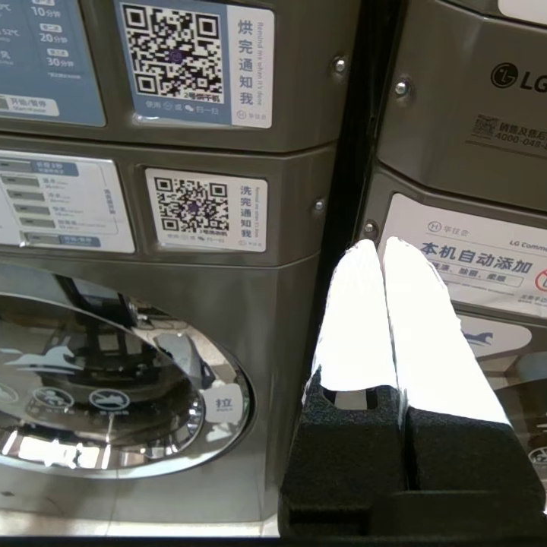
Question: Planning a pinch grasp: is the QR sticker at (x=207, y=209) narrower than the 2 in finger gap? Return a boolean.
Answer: false

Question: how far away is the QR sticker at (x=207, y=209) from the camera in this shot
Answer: The distance from the camera to the QR sticker at (x=207, y=209) is 44.0 cm.

